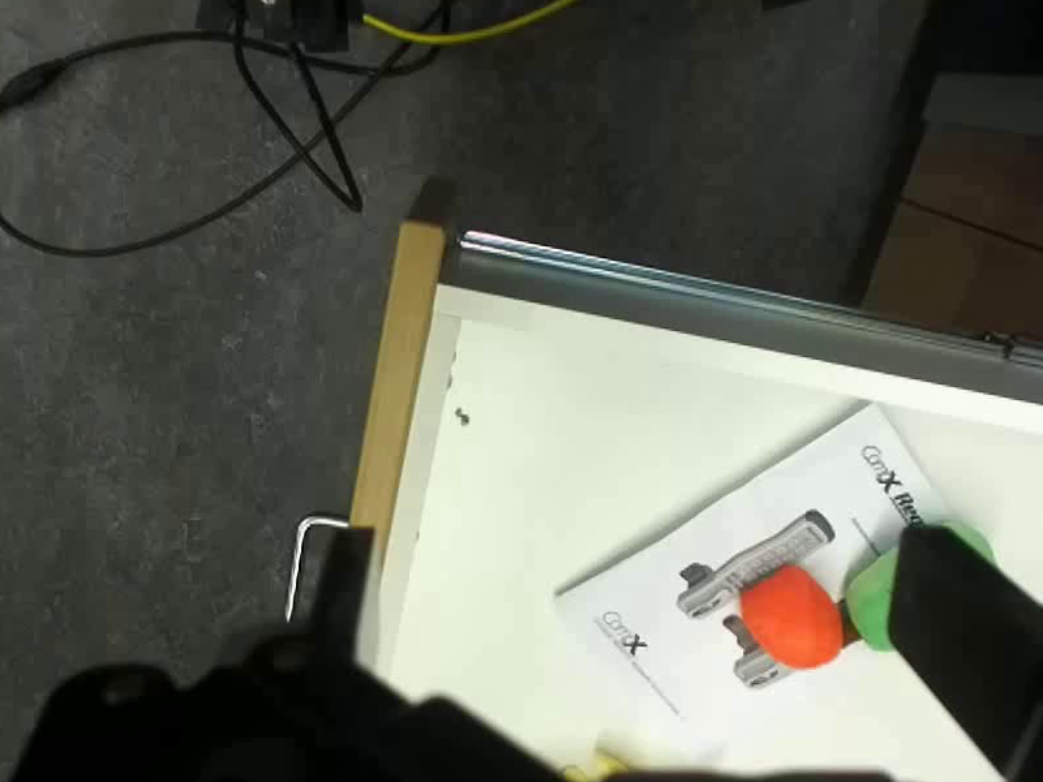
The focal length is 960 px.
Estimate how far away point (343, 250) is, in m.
1.23
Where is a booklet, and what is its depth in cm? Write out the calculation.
Position in the image: (790, 535)
Opposite edges: (616, 688), (936, 494)
Size in the image = sqrt((936 - 616)^2 + (688 - 494)^2) = 374 px
Real size: about 21.1 cm
Depth = focal length * real size / size in the image = 960 * 21.1 / 374 = 54.2 cm
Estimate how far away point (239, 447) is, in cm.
134.9
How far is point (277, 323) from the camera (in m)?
1.27
